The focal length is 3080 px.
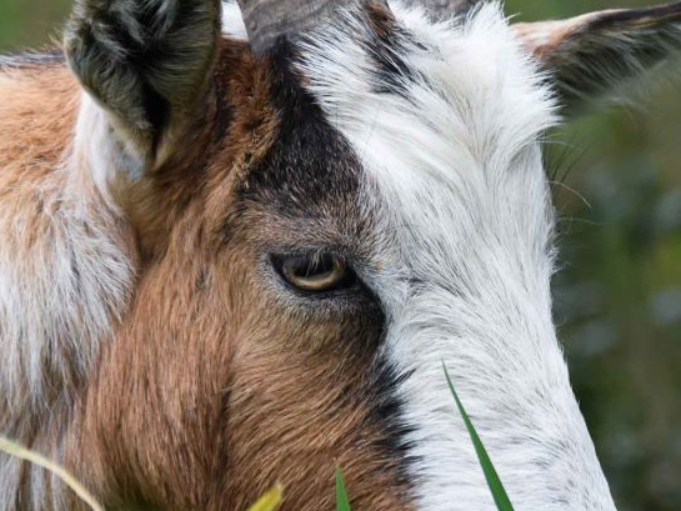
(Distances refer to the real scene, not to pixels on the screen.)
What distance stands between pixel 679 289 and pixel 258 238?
824 centimetres

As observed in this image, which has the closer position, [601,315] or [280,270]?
[280,270]

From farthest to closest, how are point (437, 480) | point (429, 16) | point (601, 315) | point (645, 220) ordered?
point (601, 315) > point (645, 220) > point (429, 16) > point (437, 480)

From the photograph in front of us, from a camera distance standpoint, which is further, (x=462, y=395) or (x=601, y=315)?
(x=601, y=315)

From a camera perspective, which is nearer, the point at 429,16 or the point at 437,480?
the point at 437,480

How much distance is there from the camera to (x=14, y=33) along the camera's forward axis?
19.5 meters

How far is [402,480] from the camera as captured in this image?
5680 millimetres

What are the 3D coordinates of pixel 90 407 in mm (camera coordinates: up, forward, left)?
(-308, 6217, 505)

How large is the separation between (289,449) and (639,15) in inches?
61.2

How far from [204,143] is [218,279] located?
291 mm

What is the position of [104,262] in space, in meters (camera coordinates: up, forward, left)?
(-0.02, 6.26, 0.48)

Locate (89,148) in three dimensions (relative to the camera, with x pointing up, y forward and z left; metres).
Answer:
(0.22, 6.26, 0.51)

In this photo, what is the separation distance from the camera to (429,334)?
5.78 m

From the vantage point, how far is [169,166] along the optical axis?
6171 mm

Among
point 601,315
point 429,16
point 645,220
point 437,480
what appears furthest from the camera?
point 601,315

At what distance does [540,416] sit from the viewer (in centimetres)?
555

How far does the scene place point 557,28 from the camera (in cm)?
703

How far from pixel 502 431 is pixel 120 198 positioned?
1106 millimetres

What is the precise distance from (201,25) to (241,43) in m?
0.42

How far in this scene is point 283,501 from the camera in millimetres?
6001

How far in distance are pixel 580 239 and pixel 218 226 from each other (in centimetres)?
837

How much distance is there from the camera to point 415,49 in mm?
6162

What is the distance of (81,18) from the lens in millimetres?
5671
